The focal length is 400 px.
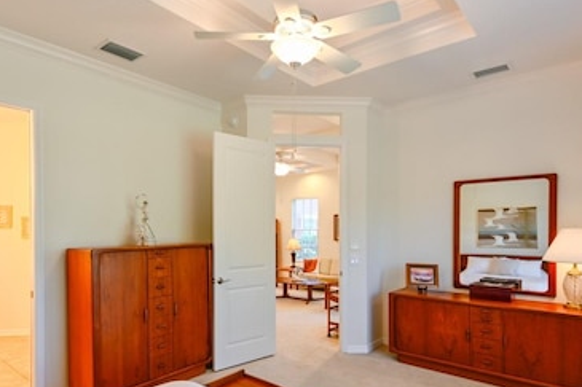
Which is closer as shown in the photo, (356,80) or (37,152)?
(37,152)

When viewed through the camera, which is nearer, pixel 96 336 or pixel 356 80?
pixel 96 336

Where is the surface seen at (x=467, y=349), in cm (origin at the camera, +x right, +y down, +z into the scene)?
(156, 141, 347)

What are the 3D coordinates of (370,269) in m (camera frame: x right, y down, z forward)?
(0.86, 0.86, 4.30)

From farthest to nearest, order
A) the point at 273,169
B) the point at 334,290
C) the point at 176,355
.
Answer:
1. the point at 334,290
2. the point at 273,169
3. the point at 176,355

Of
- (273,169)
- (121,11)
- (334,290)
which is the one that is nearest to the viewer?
(121,11)

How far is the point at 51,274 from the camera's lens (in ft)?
9.86

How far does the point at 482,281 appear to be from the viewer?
3798 mm

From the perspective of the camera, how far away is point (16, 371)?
3.54m

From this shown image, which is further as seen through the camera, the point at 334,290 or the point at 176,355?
the point at 334,290

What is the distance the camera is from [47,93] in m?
3.10

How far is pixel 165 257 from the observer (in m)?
3.34

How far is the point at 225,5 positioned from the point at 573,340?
11.6 feet

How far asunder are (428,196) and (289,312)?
3142 mm

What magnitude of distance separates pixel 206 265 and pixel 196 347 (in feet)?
2.53

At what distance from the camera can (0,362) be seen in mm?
3783

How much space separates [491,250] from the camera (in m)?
3.90

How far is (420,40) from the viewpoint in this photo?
3.33m

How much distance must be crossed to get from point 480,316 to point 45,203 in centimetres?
372

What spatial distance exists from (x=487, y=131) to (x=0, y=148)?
574cm

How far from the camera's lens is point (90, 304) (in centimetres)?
282

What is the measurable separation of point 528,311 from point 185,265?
291 centimetres

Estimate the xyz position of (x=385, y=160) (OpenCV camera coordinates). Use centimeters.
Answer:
(105, -34, 460)
